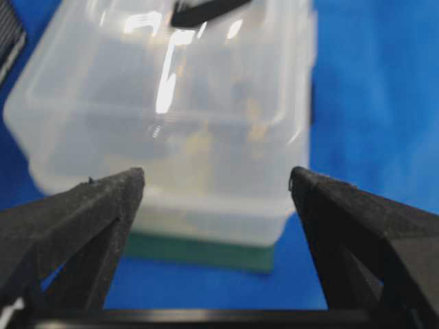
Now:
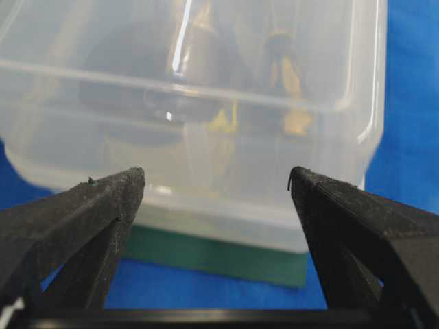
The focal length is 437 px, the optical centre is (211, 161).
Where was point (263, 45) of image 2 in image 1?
[231, 88]
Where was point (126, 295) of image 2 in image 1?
[123, 286]
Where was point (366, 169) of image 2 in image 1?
hidden
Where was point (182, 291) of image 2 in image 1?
[169, 282]
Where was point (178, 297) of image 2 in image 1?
[166, 286]
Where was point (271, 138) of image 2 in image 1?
[238, 159]
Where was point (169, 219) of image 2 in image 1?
[158, 222]
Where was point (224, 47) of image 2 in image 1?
[199, 90]
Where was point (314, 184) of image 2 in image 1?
on the gripper
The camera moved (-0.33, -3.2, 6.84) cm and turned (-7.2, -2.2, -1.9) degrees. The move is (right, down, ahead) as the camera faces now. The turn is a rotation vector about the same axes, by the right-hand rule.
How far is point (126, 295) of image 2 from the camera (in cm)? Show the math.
Match in image 1: (123, 286)
Lens distortion: small
With the camera's turn undone = (123, 286) rotated by (7.2, 2.2, 1.9) degrees = (139, 225)
Disparity in y = 225 - 295 = -70 px
Pixels from centre = 225 - 161 = 64 px
Depth = (focal length * move down - pixels from centre * move ahead) / disparity = (437 * (-3.2) - 64 * 6.84) / (-70) = (-1398.4 - 437.76) / (-70) = -1836.16 / (-70) = 26.2 cm
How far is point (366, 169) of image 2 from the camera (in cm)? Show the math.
Match in image 1: hidden, so can't triangulate
Depth by eye: about 29.8 cm
